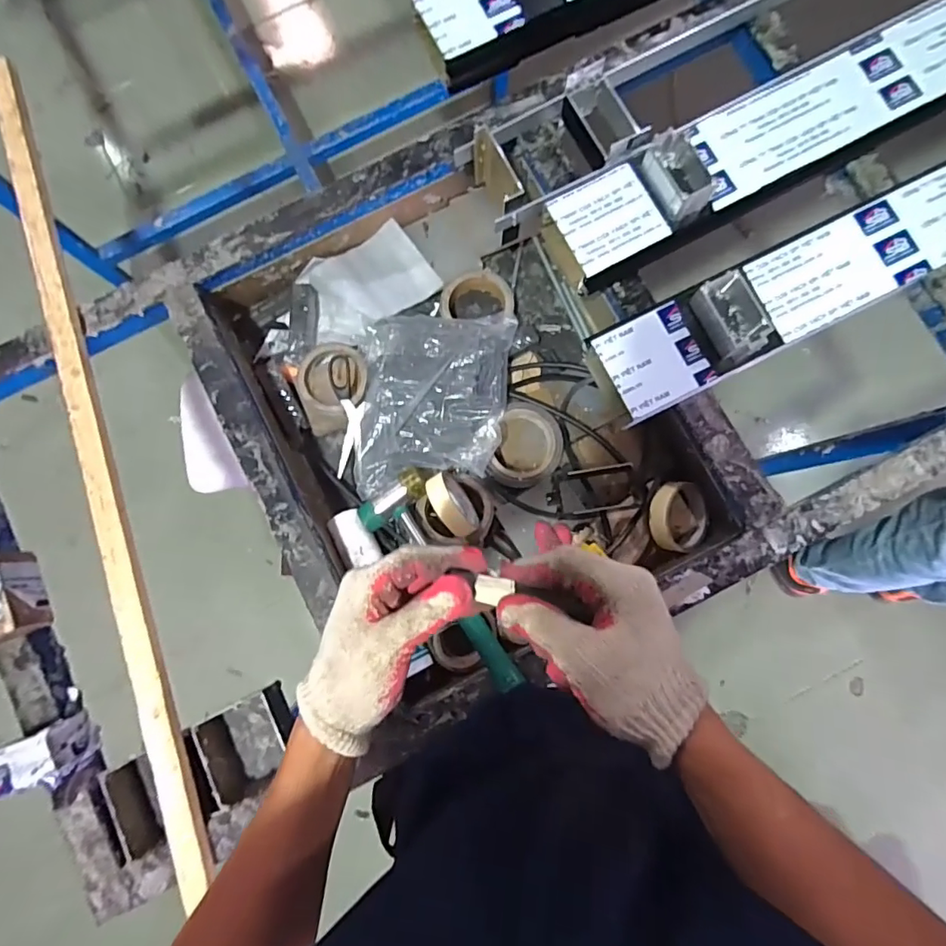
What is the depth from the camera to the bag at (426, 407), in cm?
68.0
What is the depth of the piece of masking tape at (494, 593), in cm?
35.9
